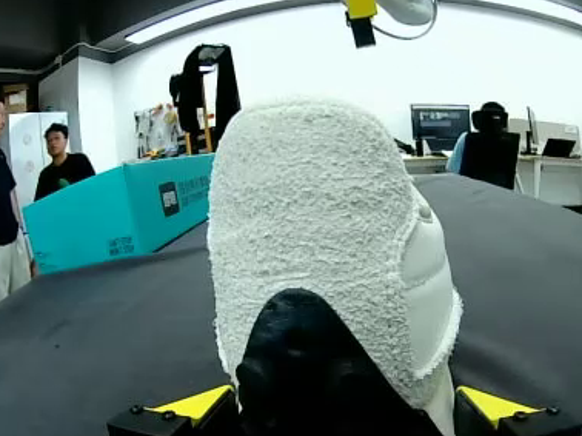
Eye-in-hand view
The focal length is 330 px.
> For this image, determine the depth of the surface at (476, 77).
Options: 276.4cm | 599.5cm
276.4cm
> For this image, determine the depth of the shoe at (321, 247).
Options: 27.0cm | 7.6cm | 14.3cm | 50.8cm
7.6cm
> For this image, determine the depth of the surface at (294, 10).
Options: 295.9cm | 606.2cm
295.9cm
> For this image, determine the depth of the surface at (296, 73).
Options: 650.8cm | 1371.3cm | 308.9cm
308.9cm
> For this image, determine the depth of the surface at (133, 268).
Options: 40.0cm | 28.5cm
40.0cm
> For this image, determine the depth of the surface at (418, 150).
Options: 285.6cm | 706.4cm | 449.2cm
285.6cm
